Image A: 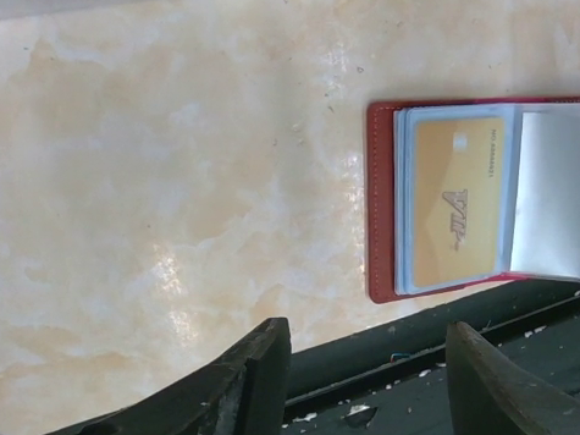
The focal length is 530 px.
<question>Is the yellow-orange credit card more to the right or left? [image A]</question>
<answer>right</answer>
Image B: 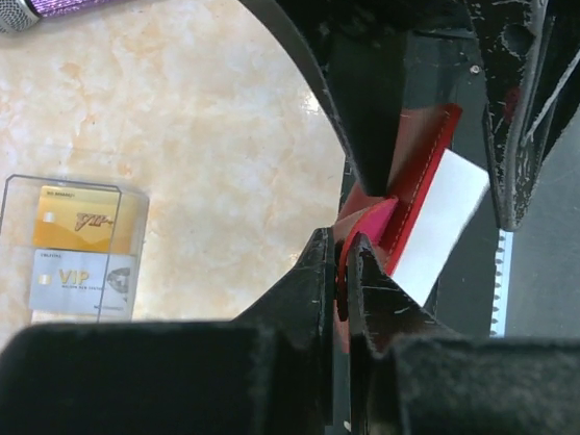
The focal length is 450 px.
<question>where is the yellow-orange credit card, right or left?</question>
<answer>left</answer>
